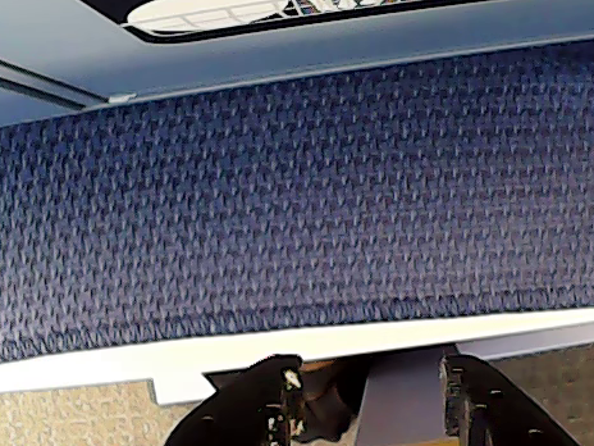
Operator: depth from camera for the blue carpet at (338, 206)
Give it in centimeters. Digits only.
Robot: 27
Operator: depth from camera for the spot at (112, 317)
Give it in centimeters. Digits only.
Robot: 28
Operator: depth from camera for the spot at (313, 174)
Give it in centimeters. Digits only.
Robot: 27
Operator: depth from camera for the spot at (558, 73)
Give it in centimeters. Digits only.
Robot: 26
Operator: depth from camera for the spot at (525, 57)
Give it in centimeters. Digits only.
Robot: 26
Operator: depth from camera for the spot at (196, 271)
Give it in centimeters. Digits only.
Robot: 28
